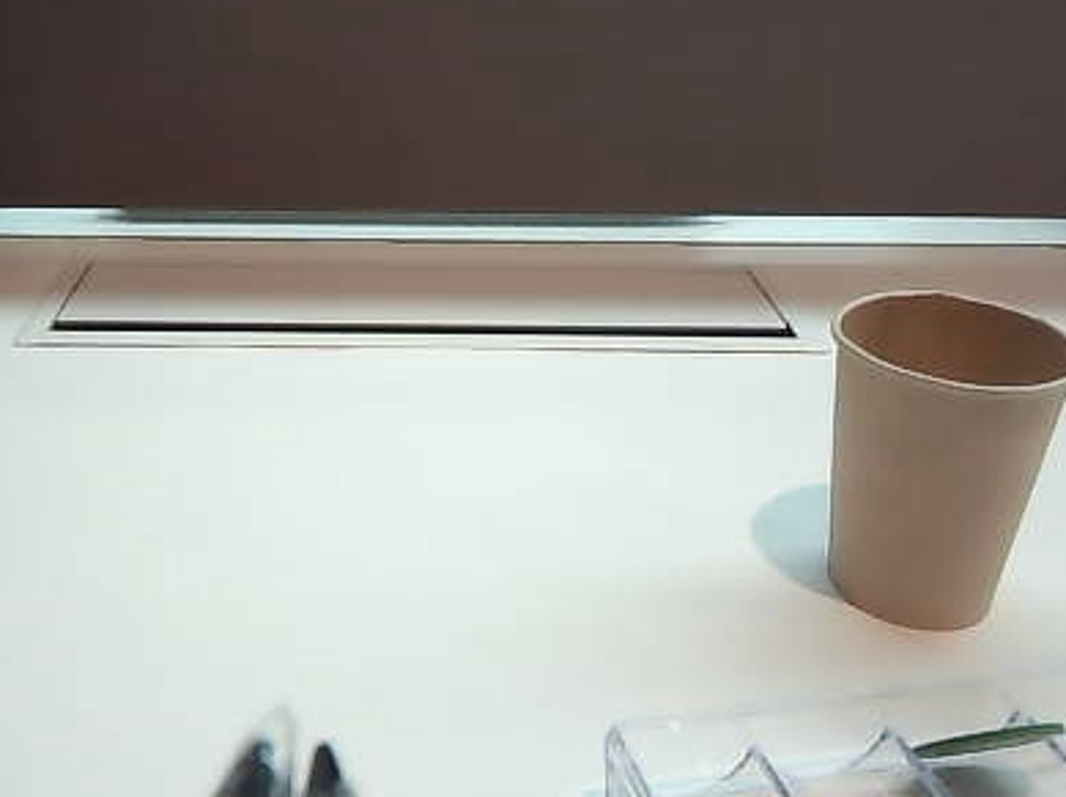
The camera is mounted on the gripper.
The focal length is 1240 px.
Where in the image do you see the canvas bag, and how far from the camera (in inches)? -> canvas bag not found
